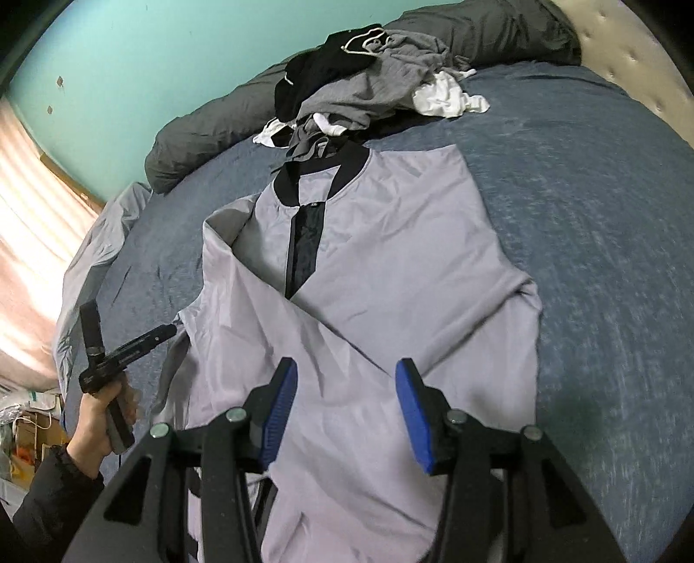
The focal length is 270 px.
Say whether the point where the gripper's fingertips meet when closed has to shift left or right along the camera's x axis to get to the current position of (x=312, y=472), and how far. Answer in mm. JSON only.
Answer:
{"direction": "left", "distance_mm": 30}

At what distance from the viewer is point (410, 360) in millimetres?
111

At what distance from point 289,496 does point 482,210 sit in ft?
1.124

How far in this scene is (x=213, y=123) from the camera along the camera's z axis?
68.0 cm

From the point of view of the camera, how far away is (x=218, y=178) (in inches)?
26.17

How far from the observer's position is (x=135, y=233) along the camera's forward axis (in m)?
0.838

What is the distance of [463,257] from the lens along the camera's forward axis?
0.228 m

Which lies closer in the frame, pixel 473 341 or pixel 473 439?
pixel 473 439

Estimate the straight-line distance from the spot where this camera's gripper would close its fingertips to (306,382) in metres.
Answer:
0.125

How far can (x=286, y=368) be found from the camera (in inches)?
4.18

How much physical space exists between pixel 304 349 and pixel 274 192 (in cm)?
30.6

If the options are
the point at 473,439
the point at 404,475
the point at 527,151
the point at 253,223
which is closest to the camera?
the point at 473,439

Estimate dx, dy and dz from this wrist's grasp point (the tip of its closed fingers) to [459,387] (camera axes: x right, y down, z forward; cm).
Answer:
(8.9, 3.6, 5.8)

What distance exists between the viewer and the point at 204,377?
304 mm

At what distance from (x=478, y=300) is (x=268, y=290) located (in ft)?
0.650

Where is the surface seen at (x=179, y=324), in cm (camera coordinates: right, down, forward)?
(-26.4, 4.6, 36.1)

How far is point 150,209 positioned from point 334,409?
45.65 inches

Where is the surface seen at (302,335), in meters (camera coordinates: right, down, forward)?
(-0.042, 0.038, 0.248)

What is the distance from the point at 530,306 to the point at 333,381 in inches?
7.35

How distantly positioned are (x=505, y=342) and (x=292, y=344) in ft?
0.631

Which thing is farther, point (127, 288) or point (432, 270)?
point (127, 288)

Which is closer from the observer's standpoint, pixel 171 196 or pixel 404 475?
pixel 404 475

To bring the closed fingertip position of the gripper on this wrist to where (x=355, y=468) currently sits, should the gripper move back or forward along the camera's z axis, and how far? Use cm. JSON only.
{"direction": "forward", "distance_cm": 5.1}

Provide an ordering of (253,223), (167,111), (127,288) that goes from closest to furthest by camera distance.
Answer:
(253,223) → (127,288) → (167,111)

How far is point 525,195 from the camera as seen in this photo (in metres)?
0.252

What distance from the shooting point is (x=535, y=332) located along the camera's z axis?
0.174 m

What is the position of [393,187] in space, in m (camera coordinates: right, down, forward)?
(0.062, -0.142, 0.326)
